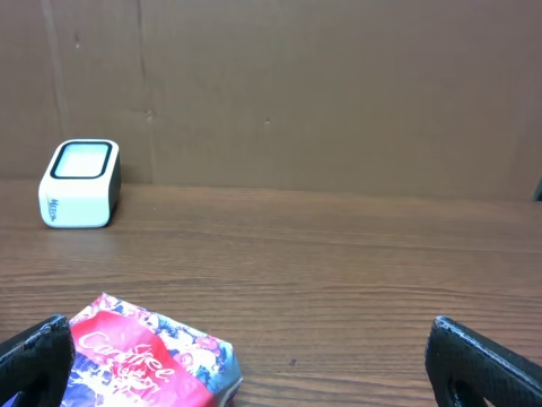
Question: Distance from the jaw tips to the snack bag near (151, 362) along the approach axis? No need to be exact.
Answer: 9 cm

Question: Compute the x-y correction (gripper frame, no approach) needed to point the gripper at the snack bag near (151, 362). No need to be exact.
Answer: 6 cm to the left, 12 cm down

